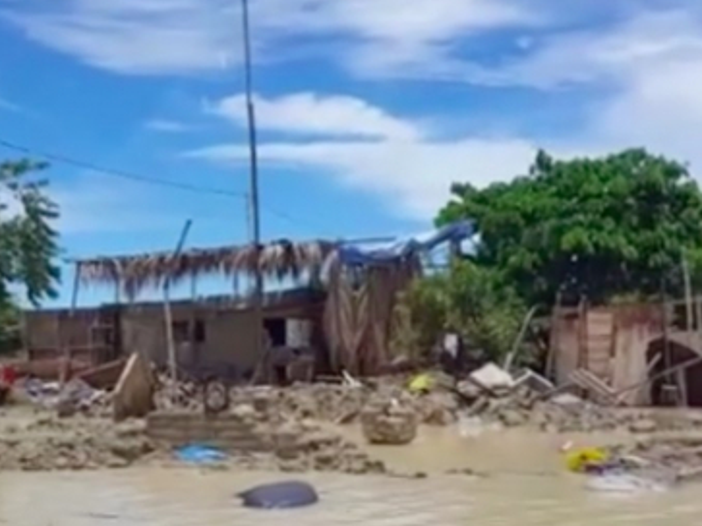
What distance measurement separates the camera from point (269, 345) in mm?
29204

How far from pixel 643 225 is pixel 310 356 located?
7036 millimetres

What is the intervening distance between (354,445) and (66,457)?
3.49 metres

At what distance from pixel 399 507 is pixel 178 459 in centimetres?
461

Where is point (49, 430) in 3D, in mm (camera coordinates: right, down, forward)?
(-4384, 2432, 21268)

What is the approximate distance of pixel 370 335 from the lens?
28.2 meters

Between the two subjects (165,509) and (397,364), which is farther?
(397,364)

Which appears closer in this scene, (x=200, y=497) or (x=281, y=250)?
(x=200, y=497)

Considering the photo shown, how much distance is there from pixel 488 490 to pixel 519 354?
12.4 meters

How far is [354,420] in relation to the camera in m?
21.4

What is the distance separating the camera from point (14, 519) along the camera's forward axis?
1234 cm

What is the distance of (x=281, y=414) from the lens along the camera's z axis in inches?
843

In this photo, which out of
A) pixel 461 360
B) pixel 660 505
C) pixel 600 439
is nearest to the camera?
pixel 660 505

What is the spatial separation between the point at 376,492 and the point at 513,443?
207 inches

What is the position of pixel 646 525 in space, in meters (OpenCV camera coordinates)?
(2.31, 2.05, 11.56)

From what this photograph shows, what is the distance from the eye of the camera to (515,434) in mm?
19898

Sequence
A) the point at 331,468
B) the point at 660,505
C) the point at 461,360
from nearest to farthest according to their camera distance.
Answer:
1. the point at 660,505
2. the point at 331,468
3. the point at 461,360

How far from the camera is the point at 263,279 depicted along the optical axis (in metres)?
28.7

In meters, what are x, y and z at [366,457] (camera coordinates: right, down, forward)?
(0.17, 2.16, 16.39)

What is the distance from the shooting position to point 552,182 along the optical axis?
30386 mm

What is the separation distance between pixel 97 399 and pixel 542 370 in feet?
25.7

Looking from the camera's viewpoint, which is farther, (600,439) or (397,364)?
(397,364)

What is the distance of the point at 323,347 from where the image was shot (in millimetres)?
28920
